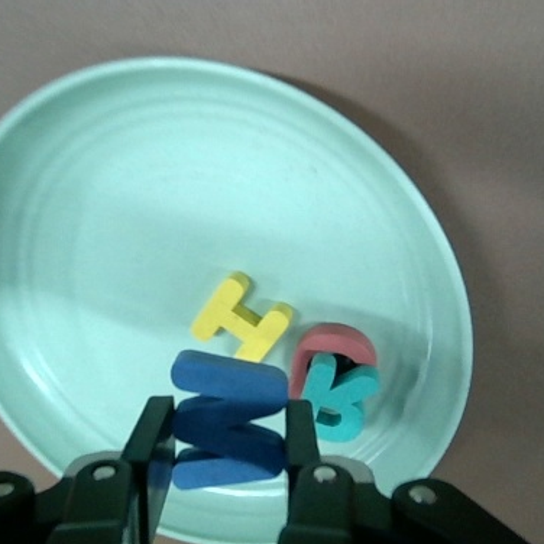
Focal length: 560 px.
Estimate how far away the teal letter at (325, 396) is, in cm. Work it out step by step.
Real span ≈ 2.3 cm
Endpoints: (304, 390), (363, 408)
Span in the image = √((363 − 304)² + (408 − 390)²) = 62 px
Distance from the camera = focal length × real span ÷ span in the image = 560 × 2.3 ÷ 62 = 20.8 cm
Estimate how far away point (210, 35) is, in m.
0.192
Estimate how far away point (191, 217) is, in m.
0.213
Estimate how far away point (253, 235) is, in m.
0.209
